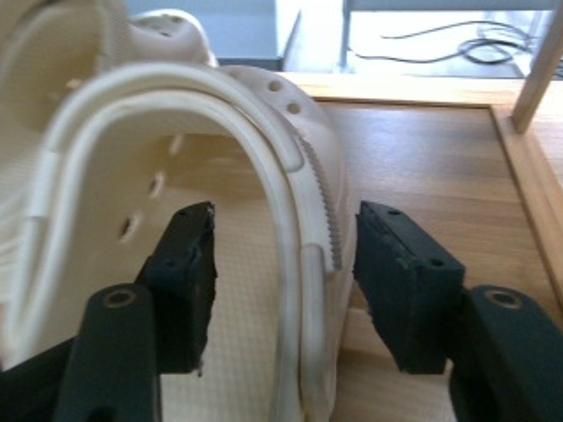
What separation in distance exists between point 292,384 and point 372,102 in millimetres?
261

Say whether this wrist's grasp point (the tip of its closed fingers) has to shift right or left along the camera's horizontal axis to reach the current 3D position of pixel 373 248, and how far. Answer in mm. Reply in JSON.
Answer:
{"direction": "right", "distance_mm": 21}

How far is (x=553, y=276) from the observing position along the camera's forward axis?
0.597 feet

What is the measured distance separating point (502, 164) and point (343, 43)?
4.994ft

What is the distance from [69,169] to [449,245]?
17.7cm

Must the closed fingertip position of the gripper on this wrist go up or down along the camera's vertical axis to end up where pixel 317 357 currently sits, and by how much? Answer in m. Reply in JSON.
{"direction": "down", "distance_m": 0.024}

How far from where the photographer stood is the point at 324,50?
179.7 centimetres

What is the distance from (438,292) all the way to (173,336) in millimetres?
52

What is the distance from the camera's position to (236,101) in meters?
0.095

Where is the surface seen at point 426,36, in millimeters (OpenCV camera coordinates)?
(692, -840, 1881)

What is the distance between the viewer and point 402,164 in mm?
248

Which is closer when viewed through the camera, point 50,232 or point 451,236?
point 50,232

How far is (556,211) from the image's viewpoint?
8.24 inches

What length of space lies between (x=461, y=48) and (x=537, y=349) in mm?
2021

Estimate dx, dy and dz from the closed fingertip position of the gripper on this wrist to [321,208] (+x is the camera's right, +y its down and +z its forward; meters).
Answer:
(0.009, -0.007, -0.025)

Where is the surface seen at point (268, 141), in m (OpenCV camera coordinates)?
(-0.003, -0.017, 0.093)

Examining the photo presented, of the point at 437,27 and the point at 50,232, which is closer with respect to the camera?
the point at 50,232

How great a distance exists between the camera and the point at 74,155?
0.124m

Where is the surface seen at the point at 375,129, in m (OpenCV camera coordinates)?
(0.066, -0.058, 0.277)

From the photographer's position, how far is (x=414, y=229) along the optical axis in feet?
0.287

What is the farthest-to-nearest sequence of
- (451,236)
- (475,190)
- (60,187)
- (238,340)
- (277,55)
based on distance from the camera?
(277,55) > (475,190) > (451,236) > (238,340) > (60,187)

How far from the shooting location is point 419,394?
0.502 ft

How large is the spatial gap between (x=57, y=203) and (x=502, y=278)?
0.640 feet

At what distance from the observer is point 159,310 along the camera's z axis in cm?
7.2

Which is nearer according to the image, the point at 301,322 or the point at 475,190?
the point at 301,322

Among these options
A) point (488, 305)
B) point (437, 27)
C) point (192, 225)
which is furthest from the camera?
point (437, 27)

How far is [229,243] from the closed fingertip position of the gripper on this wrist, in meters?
0.096
